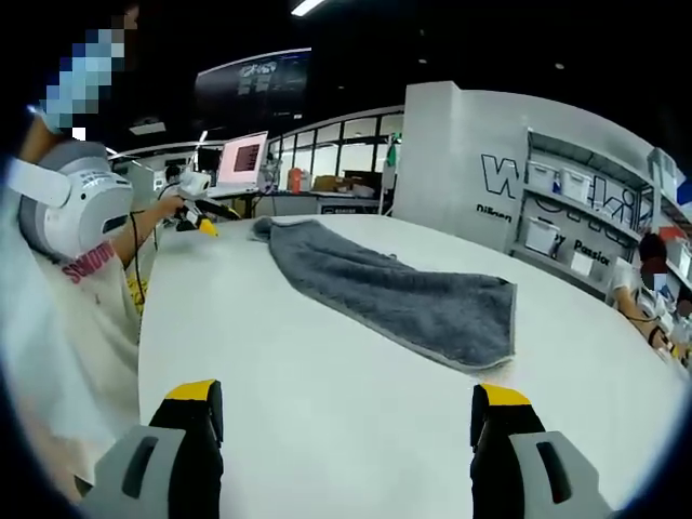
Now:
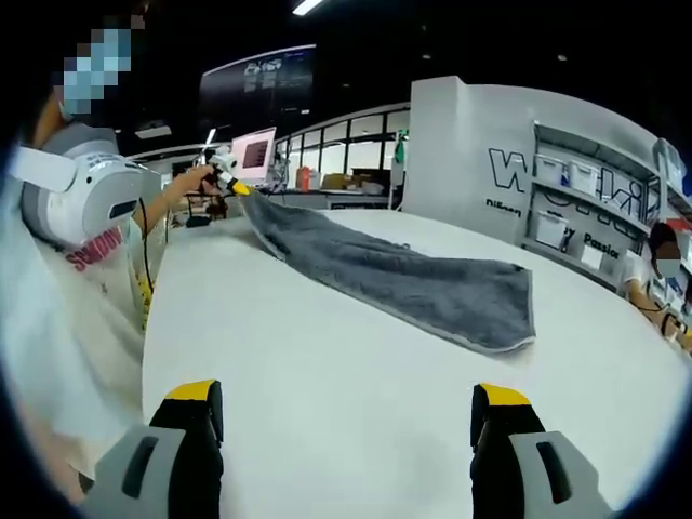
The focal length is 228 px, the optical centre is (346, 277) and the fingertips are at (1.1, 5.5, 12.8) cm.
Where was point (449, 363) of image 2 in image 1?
[426, 380]
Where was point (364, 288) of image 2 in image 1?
[348, 302]
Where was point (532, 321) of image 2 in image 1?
[513, 338]
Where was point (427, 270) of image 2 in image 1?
[411, 284]
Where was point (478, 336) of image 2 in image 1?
[456, 353]
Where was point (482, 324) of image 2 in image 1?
[462, 341]
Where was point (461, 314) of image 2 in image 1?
[441, 330]
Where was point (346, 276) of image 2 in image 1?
[330, 289]
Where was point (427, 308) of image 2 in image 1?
[408, 324]
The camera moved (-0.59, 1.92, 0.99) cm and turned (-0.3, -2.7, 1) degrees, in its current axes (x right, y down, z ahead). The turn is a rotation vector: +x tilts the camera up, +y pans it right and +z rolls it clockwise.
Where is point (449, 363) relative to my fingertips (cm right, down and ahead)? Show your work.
In image 1: (426, 380)
Lens distortion: too large to triangulate
Estimated depth ≈ 18.9 cm
Right of the camera ≈ 9.7 cm
Down from the camera ≈ 8.2 cm
Offset = (right, down, depth) - fingertips = (9.7, 8.2, 18.9) - (1.1, 5.5, 12.8) = (8.6, 2.7, 6.1) cm
If I closed now, would that point be between the fingertips? no
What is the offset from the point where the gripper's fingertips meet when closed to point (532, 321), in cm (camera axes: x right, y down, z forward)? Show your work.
In image 1: (513, 338)
Lens distortion: too large to triangulate
Estimated depth ≈ 23.3 cm
Right of the camera ≈ 25.6 cm
Down from the camera ≈ 6.1 cm
Offset = (right, down, depth) - fingertips = (25.6, 6.1, 23.3) - (1.1, 5.5, 12.8) = (24.5, 0.6, 10.5) cm
If I closed now, would that point be between the fingertips? no
